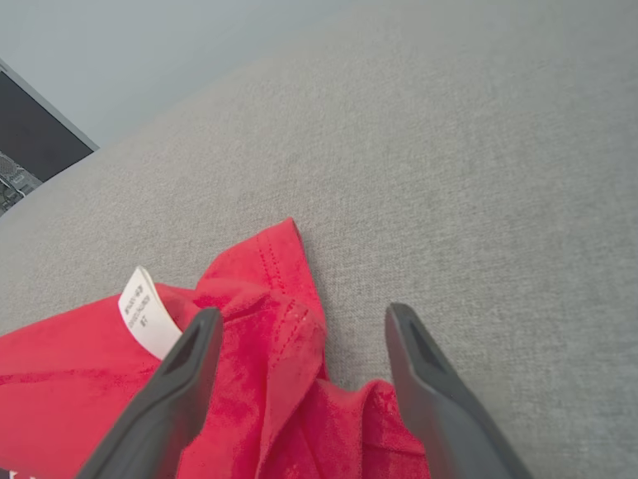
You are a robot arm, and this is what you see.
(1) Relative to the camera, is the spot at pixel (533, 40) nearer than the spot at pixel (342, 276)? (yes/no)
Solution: no
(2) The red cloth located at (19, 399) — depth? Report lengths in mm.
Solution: About 164 millimetres from the camera.
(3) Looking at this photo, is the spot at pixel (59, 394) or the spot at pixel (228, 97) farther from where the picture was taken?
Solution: That would be the spot at pixel (228, 97).
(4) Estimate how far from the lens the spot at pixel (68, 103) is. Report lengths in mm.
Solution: 829 millimetres.
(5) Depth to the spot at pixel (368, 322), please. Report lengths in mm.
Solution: 145 millimetres.
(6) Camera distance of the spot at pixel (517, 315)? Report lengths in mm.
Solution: 123 millimetres or so.
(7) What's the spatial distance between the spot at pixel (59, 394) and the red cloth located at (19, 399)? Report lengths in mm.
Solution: Best guess: 25 millimetres.
